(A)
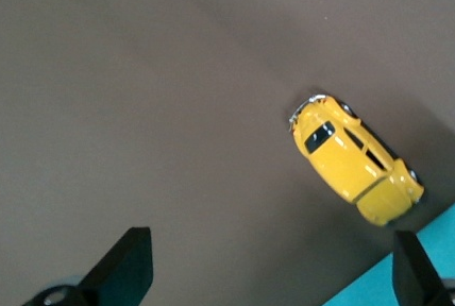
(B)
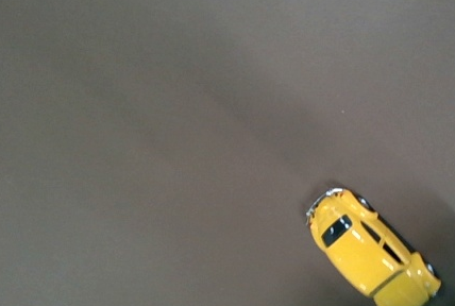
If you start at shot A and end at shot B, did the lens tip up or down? up
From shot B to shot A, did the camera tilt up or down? down
